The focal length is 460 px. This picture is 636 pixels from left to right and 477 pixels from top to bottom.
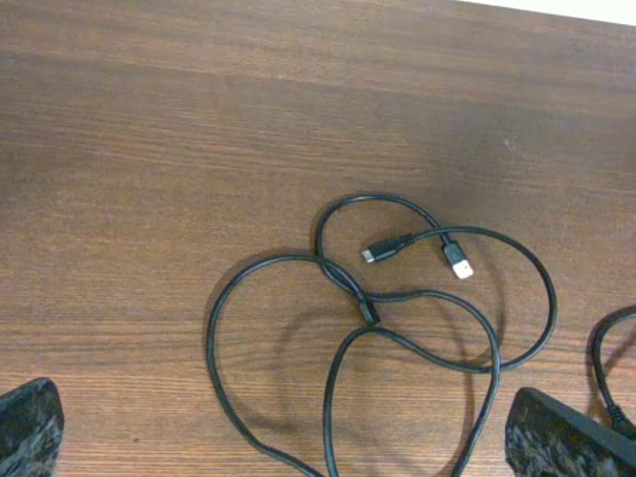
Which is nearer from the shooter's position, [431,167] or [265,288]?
[265,288]

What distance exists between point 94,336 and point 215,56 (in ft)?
0.941

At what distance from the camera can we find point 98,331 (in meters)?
0.330

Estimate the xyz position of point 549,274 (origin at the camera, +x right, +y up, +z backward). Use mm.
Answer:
(209, -32, -426)

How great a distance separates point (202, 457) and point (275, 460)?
0.050m

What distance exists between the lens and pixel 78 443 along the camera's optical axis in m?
0.299

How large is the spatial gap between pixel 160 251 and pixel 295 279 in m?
0.111

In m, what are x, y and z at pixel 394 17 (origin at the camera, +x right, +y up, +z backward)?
(0.085, 0.245, -0.520)

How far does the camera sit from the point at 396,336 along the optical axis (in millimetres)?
369

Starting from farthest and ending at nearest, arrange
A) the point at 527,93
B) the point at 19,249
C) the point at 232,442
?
the point at 527,93
the point at 19,249
the point at 232,442

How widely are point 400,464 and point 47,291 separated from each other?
29.0 centimetres

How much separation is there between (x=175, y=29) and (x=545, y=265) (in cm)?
42.0

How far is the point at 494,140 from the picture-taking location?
1.565 ft

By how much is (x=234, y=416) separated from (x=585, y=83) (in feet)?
1.696

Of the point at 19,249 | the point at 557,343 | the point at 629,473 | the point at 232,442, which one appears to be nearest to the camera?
the point at 629,473

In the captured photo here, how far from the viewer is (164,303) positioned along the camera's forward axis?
34.7 cm

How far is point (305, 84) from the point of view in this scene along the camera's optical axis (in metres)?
0.458

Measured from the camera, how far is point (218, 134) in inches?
16.41

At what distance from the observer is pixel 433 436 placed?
0.348m

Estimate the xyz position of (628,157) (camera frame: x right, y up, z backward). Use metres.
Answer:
(0.328, 0.086, -0.503)

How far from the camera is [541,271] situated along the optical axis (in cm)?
42.0

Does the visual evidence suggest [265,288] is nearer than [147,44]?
Yes
